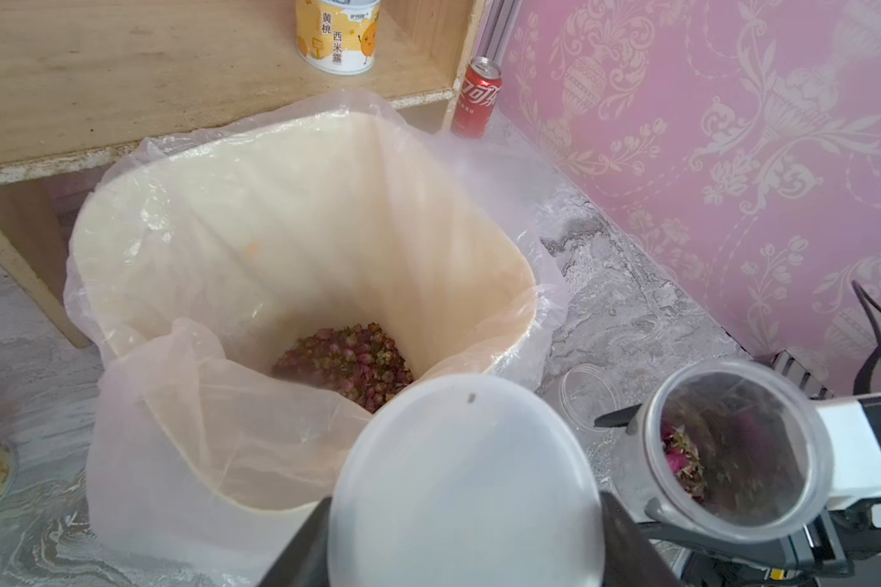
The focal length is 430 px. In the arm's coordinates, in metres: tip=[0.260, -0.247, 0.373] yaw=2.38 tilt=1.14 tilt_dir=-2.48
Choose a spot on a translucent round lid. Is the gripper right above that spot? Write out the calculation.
Translucent round lid: at (465, 517)
Going straight down, the gripper lands at: (469, 513)
Offset right in the picture ~ -0.005 m
Offset up in the picture ~ -0.002 m
Picture right, in the arm's axes = (cos(yaw), sin(yaw)) = (cos(2.38), sin(2.38)) = (-0.724, 0.690)
Picture up, in the arm's axes = (-sin(yaw), cos(yaw)) = (-0.690, -0.724)
Move = offset right * picture right + offset up * picture up = -0.005 * (-0.724, 0.690) + (-0.002) * (-0.690, -0.724) = (0.005, -0.002) m
Goal = tip + move = (0.260, -0.247) + (0.005, -0.002) = (0.265, -0.249) m
Distance to move = sqrt(0.005**2 + (-0.002)**2) = 0.005 m
Lined up (within 0.02 m)? 0.005 < 0.02, so yes
